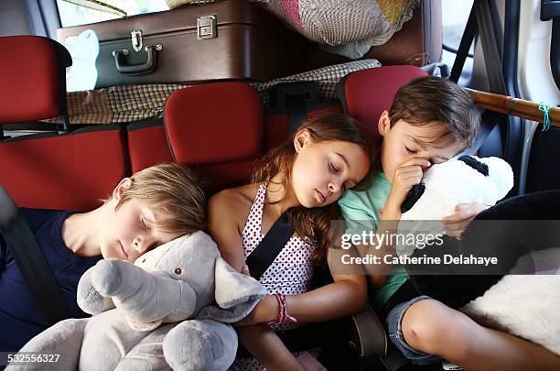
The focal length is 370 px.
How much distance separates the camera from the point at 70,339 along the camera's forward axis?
0.78 metres

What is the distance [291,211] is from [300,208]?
0.10ft

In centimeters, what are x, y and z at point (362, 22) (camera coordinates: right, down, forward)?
(32, -63, 142)

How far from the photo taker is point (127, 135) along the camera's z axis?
1.23 m

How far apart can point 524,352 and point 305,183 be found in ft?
2.03

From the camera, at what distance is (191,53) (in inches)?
55.8

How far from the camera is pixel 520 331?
29.3 inches

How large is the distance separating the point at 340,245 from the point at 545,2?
1106 mm

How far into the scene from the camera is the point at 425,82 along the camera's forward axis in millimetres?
1091

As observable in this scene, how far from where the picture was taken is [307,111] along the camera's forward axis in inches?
49.0

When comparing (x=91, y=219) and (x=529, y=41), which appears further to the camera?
(x=529, y=41)

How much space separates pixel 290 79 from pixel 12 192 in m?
1.05

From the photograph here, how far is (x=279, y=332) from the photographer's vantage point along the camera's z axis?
3.46 ft

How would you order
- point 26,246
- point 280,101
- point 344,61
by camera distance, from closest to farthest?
point 26,246
point 280,101
point 344,61

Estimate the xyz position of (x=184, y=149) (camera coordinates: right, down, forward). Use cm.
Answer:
(-29, -11, 112)

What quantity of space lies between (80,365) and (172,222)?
1.20 ft

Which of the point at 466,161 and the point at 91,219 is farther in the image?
the point at 91,219

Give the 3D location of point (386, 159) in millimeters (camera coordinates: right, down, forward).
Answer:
(313, -75, 1073)

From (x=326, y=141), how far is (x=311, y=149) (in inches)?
1.9

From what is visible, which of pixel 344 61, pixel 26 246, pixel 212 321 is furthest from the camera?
pixel 344 61

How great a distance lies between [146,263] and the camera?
0.86 metres

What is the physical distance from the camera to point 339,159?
104cm
